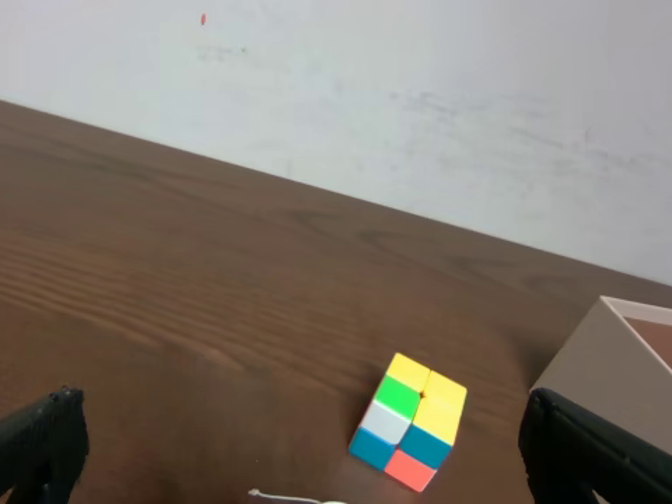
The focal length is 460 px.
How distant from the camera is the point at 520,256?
617 mm

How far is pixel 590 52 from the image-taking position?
52.4 cm

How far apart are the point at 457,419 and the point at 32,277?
0.319 metres

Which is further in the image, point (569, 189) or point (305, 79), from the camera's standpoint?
point (569, 189)

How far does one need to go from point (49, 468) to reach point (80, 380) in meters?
0.224

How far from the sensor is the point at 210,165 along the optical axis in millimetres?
591

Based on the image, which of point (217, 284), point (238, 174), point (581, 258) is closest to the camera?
point (217, 284)

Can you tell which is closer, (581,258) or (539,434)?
(539,434)

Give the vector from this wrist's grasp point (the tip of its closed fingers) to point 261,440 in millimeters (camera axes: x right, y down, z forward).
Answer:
(-37, 82, 180)

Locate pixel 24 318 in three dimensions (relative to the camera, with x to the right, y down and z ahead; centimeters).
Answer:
(-21.6, 4.6, 29.6)

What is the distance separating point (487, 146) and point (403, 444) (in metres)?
0.425

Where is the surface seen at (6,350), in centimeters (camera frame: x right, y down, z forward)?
(-21.1, 6.3, 27.1)

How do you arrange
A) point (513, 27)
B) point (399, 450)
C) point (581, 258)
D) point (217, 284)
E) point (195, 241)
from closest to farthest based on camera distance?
point (399, 450) → point (217, 284) → point (195, 241) → point (513, 27) → point (581, 258)

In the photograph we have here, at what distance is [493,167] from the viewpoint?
1.951 ft

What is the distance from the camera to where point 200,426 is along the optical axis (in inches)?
10.65

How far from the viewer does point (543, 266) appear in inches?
24.11

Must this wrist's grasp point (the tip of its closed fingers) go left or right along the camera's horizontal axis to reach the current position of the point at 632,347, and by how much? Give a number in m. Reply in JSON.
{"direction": "right", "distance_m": 0.187}

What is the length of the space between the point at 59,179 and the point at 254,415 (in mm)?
347

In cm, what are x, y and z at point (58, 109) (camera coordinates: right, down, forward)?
(-38.4, -19.6, 59.3)

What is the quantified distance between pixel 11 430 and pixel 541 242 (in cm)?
66.6

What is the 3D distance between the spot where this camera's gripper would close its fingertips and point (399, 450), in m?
0.196

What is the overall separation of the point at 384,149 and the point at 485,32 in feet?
0.555

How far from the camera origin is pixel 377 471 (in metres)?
0.282

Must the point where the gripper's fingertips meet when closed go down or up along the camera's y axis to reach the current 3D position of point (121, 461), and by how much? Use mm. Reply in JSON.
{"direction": "down", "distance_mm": 80}

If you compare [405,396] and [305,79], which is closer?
[405,396]

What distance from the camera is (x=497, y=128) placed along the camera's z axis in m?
0.570

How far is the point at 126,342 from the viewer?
0.306 meters
